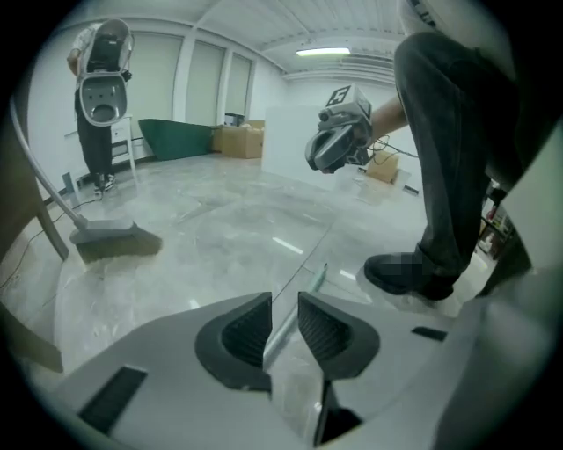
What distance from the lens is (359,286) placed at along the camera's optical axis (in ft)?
0.923

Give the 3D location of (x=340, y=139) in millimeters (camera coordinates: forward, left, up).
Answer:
(188, -93, 142)

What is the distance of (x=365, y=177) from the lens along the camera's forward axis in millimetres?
2163

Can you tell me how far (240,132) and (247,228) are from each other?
195.3 centimetres

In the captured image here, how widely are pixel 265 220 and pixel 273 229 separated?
6.3cm

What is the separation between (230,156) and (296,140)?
1536 mm

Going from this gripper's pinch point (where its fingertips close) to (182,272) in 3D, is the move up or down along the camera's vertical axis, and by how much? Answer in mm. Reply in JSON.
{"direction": "down", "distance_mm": 56}

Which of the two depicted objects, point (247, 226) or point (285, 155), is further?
point (285, 155)

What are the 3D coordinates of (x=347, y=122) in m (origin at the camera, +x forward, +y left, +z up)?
(0.192, -0.113, 0.186)

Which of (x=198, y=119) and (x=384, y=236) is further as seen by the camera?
(x=198, y=119)

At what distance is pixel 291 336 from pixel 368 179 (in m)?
2.562

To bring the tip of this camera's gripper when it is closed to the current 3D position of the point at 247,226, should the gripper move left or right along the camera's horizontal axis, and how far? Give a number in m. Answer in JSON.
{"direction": "left", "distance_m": 0.131}

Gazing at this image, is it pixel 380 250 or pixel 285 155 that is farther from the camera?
pixel 285 155

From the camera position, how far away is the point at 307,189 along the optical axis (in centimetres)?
86.2

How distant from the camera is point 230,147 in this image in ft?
6.158

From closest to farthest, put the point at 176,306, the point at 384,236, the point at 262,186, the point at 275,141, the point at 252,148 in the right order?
the point at 176,306 → the point at 384,236 → the point at 262,186 → the point at 275,141 → the point at 252,148

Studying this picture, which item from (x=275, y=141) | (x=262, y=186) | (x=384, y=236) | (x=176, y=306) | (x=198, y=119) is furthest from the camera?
(x=198, y=119)

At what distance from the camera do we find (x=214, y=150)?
227.3 centimetres

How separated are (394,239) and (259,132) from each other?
7.249 feet

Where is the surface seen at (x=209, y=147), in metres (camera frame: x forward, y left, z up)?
(2.200, 1.478, 1.542)

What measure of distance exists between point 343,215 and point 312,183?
464mm

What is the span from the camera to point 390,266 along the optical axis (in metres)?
0.262

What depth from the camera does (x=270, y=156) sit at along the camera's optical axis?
1096 millimetres

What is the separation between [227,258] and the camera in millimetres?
307

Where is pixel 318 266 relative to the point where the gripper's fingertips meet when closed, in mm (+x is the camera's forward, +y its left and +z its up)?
(216, -80, -54)

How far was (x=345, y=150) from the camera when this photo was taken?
197 millimetres

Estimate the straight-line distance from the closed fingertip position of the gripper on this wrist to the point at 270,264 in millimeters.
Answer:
213
